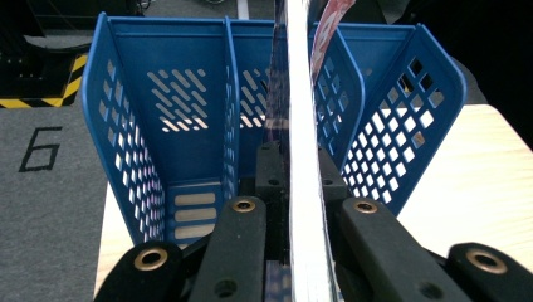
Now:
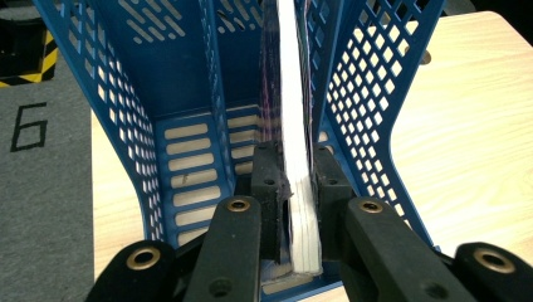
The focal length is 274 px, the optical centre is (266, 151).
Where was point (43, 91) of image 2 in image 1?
[61, 115]
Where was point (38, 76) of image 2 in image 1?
[59, 100]
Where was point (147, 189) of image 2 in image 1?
hidden
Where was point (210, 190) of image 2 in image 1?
hidden
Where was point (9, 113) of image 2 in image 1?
[25, 134]
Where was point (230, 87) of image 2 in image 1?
[241, 164]
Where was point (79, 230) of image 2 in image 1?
[71, 261]
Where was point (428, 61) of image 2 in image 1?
hidden
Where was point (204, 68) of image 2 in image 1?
[220, 150]
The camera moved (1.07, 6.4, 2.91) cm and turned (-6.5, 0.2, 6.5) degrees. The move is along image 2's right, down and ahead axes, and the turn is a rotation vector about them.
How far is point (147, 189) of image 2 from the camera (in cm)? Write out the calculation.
Match in image 1: hidden, so can't triangulate
Depth ≈ 27.0 cm
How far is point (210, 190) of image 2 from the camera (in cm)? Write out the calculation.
Match in image 1: hidden, so can't triangulate
Depth ≈ 34.7 cm
